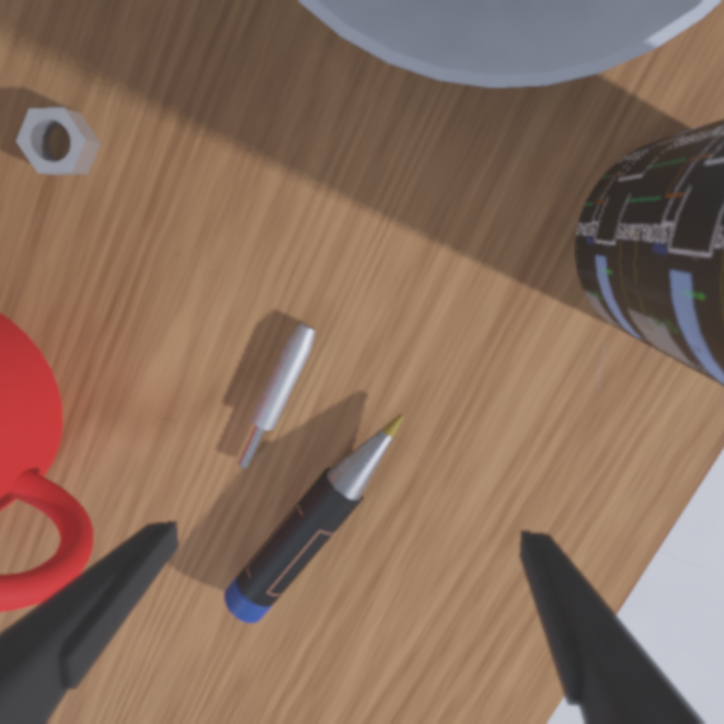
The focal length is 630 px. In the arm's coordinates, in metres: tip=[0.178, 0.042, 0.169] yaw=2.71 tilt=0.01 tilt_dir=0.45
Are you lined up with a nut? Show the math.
Nut: pixel (39, 138)
Spot straight below the gripper: (381, 377)
Gap right in the picture ≈ -0.112 m
Gap up in the picture ≈ 0.078 m
Picture right, in the arm's axes = (cos(yaw), sin(yaw)) = (cos(2.71), sin(2.71)) = (-0.908, 0.418)
Picture up, in the arm's axes = (-sin(yaw), cos(yaw)) = (-0.418, -0.908)
Move = gap right × picture right + gap up × picture up = -0.112 × (-0.908, 0.418) + 0.078 × (-0.418, -0.908) = (0.069, -0.118) m
New position = tip + move = (0.178, 0.042) + (0.069, -0.118) = (0.247, -0.076) m
Distance to move = √(0.069² + (-0.118)²) = 0.137 m
Lined up (within 0.02 m)? 0.137 ≥ 0.02, so no
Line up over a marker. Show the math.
Marker: pixel (306, 528)
Spot straight below the gripper: (381, 377)
Gap right in the picture ≈ -0.025 m
Gap up in the picture ≈ -0.050 m
Picture right, in the arm's axes = (cos(yaw), sin(yaw)) = (cos(2.71), sin(2.71)) = (-0.908, 0.418)
Picture up, in the arm's axes = (-sin(yaw), cos(yaw)) = (-0.418, -0.908)
Move = gap right × picture right + gap up × picture up = -0.025 × (-0.908, 0.418) + (-0.050) × (-0.418, -0.908) = (0.044, 0.035) m
New position = tip + move = (0.178, 0.042) + (0.044, 0.035) = (0.222, 0.077) m
Distance to move = √(0.044² + 0.035²) = 0.056 m
Lined up to begin with (within 0.02 m)? 0.056 ≥ 0.02, so no
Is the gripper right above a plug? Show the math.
Plug: pixel (279, 388)
Spot straight below the gripper: (381, 377)
Gap right in the picture ≈ -0.035 m
Gap up in the picture ≈ -0.002 m
Picture right, in the arm's axes = (cos(yaw), sin(yaw)) = (cos(2.71), sin(2.71)) = (-0.908, 0.418)
Picture up, in the arm's axes = (-sin(yaw), cos(yaw)) = (-0.418, -0.908)
Move = gap right × picture right + gap up × picture up = -0.035 × (-0.908, 0.418) + (-0.002) × (-0.418, -0.908) = (0.033, -0.013) m
New position = tip + move = (0.178, 0.042) + (0.033, -0.013) = (0.211, 0.029) m
Distance to move = √(0.033² + (-0.013)²) = 0.035 m
Lined up (within 0.02 m)? 0.035 ≥ 0.02, so no
